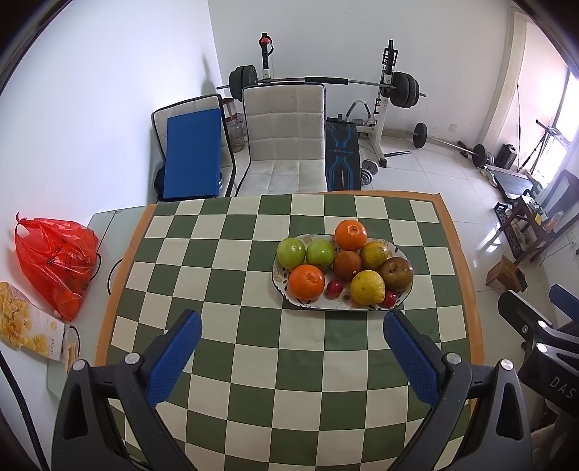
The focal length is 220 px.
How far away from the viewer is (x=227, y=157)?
1.080 m

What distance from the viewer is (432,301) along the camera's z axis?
38.1cm

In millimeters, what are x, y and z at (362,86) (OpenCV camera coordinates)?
(649, -1463, 1580)

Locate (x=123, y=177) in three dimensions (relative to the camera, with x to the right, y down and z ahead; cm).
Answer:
(-75.7, -31.0, 75.2)

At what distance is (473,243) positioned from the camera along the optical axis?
4.138 feet

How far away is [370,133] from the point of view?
75.39 inches

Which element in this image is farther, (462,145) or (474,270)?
(462,145)

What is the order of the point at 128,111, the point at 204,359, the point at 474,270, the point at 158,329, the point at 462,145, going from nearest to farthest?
1. the point at 204,359
2. the point at 158,329
3. the point at 128,111
4. the point at 474,270
5. the point at 462,145

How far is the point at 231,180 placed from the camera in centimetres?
107.8

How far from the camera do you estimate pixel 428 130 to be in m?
1.882

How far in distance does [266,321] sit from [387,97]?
1.928m

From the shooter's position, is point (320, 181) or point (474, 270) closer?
point (320, 181)

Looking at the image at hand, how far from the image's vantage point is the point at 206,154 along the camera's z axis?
914 millimetres

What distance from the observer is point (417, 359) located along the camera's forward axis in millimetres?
70

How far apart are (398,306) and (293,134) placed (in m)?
0.935

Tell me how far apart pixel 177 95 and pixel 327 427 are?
1.670m

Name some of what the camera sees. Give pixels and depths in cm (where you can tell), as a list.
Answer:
- oval patterned plate [405, 295]: 36.7 cm
- brown pear [396, 272]: 35.5 cm
- red plastic bag [54, 260]
- yellow lemon [366, 287]: 34.4 cm
- snack packet [25, 326]
- white chair [284, 144]: 105.1 cm

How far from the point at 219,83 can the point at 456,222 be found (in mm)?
2386
